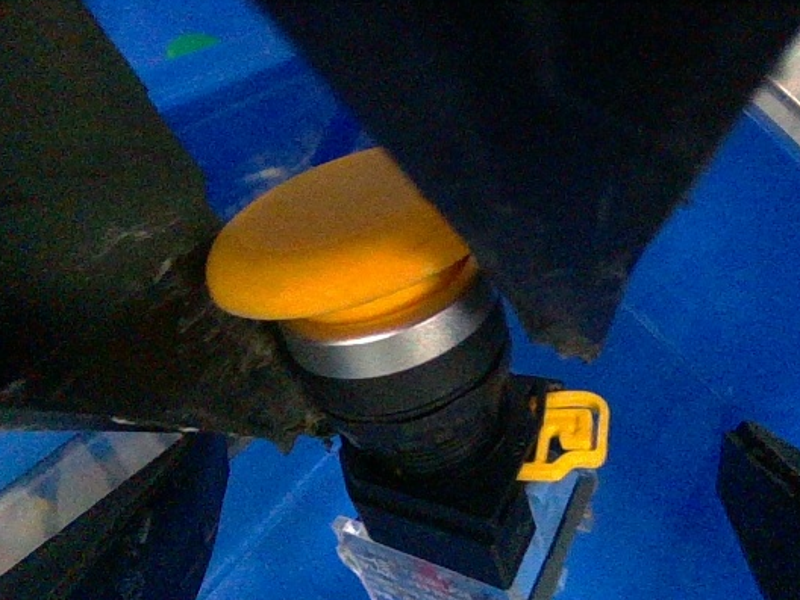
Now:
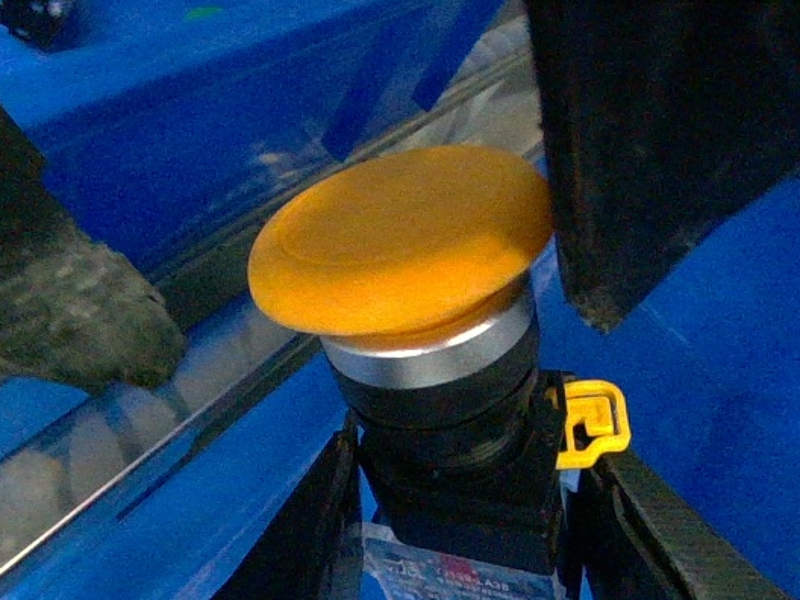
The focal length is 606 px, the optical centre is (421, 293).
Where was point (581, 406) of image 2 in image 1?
on the gripper
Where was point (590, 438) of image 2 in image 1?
on the gripper
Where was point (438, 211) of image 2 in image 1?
moved
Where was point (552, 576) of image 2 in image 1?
on the gripper
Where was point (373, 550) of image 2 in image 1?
on the gripper
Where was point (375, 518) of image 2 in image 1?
on the gripper
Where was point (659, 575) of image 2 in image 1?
on the gripper
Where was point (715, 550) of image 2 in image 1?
on the gripper
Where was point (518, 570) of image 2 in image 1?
on the gripper
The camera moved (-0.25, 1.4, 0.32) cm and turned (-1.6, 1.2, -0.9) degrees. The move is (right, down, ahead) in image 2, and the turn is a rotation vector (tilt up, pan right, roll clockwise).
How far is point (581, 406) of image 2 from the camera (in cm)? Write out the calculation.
Same point in image 1: it moves with the camera, so can't triangulate
Depth ≈ 8.9 cm
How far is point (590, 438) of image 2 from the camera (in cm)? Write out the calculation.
Same point in image 1: it moves with the camera, so can't triangulate
Depth ≈ 8.5 cm
